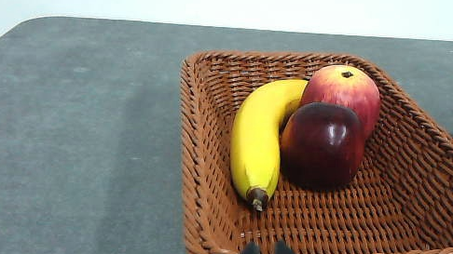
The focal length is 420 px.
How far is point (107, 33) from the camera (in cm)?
62.1
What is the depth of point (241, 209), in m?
0.30
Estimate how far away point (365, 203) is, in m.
0.32
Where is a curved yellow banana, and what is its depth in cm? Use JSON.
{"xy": [273, 101], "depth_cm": 36.4}
